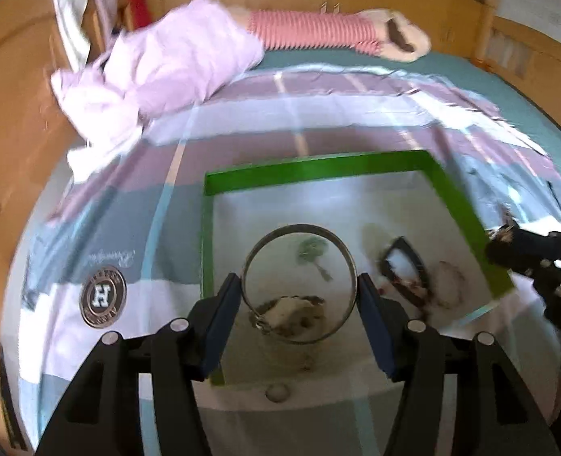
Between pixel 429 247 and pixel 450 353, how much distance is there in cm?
23.6

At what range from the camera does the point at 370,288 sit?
0.346 feet

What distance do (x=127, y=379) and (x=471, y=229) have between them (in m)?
0.301

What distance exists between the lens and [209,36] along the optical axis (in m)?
0.464

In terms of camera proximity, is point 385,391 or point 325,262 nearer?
point 385,391

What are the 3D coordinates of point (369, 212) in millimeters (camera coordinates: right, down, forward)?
(110, -19, 296)

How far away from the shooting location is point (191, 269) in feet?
0.851

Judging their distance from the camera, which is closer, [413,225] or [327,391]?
[327,391]

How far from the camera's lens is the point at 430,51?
0.922 m

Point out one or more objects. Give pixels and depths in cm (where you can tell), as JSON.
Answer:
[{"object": "thin silver bangle", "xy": [257, 249]}, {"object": "green-rimmed tray", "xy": [317, 166], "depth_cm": 26.1}]

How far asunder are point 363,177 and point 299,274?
14.0 cm

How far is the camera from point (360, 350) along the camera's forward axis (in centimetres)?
20.4

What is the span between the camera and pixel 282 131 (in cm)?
40.9

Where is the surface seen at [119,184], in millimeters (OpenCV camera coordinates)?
(-255, -64, 328)

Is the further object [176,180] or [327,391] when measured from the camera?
[176,180]

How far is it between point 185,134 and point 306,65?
1.336 feet

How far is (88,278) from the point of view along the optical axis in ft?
0.817

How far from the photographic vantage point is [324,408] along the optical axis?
0.175 m
